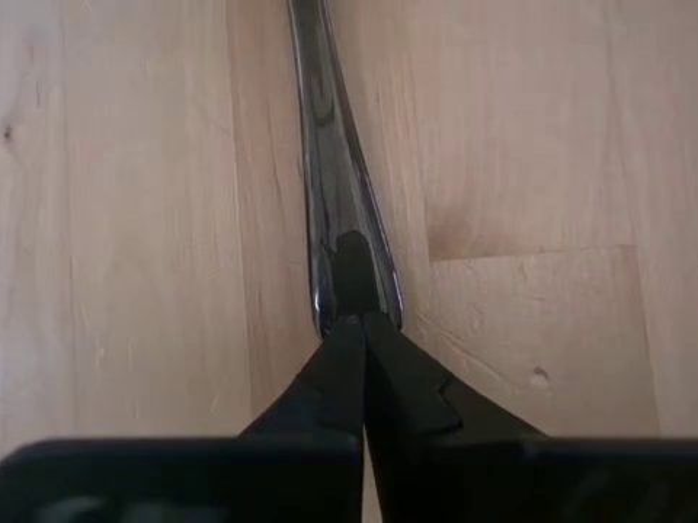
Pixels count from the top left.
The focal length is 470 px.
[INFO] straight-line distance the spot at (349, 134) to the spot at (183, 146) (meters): 0.043
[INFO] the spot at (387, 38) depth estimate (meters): 0.118
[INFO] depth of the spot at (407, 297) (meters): 0.113
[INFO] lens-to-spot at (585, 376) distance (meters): 0.109
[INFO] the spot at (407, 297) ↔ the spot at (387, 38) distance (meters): 0.064
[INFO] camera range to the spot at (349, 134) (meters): 0.115
